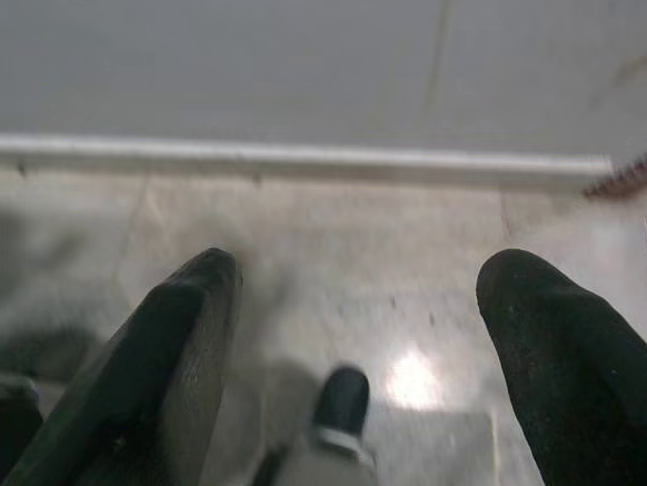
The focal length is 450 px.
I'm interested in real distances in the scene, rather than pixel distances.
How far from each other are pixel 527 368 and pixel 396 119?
0.483 metres

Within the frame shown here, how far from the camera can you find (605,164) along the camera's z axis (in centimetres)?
60.5

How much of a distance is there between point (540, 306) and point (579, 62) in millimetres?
425

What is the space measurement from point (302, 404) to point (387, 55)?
0.469m

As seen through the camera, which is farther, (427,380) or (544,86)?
(427,380)

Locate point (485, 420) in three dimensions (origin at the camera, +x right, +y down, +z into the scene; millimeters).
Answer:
(225, 248, 622)

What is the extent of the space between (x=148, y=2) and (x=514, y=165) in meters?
0.483

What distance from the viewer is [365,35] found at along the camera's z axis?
0.394 metres

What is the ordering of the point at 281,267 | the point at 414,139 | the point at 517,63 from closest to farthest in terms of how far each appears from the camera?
the point at 517,63, the point at 414,139, the point at 281,267

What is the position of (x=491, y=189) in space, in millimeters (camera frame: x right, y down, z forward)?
(259, -81, 692)

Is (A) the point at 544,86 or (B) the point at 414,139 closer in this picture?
(A) the point at 544,86

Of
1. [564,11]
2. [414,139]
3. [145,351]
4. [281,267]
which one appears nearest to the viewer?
[145,351]

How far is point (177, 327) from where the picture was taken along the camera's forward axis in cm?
6.7

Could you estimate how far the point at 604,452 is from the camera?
0.061 metres

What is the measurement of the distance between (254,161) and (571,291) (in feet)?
1.988

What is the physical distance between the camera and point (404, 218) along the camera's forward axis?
2.267ft

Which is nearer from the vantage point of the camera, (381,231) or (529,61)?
(529,61)

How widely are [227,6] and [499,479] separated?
25.63 inches

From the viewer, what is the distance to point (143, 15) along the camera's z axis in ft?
1.272

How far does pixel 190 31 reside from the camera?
1.324 ft

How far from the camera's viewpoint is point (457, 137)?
0.565 meters

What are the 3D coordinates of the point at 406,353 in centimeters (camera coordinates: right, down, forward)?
(11.9, 15.9, 64.8)

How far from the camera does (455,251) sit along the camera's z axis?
2.223 feet
